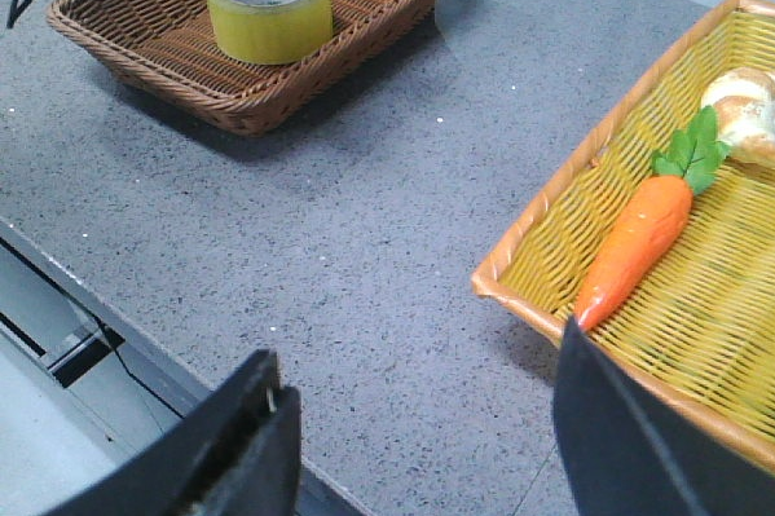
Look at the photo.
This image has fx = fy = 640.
Answer up or down. In the frame, which way is the toy carrot from the yellow basket at pixel (722, 325)?
up
what side of the gripper is the yellow basket at pixel (722, 325) on, horizontally speaking, in this image?
right
gripper close to the toy carrot: should it move right or left to back off?
left
